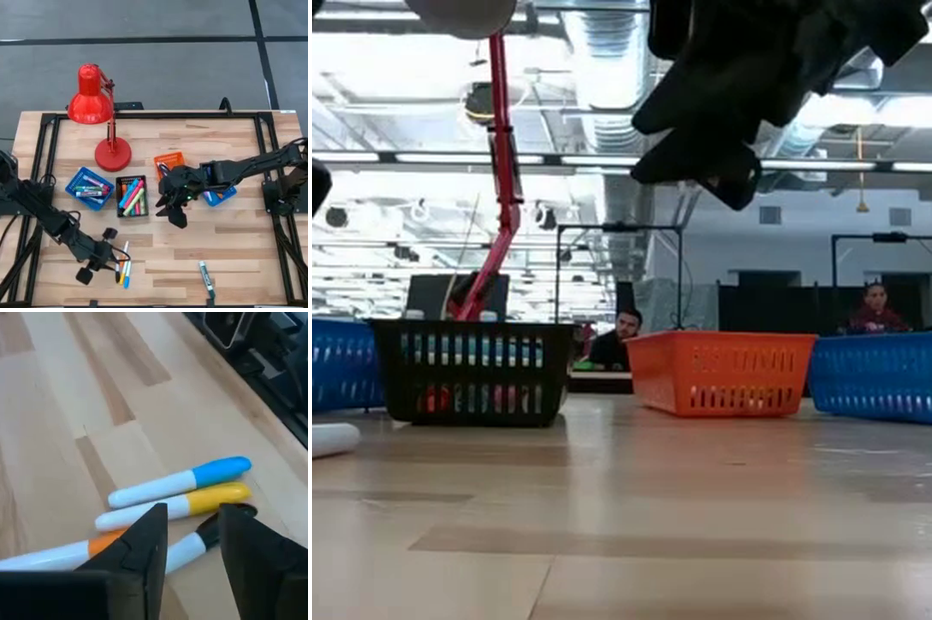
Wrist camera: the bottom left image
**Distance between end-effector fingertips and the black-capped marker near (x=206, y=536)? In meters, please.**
Roughly 0.041 m.

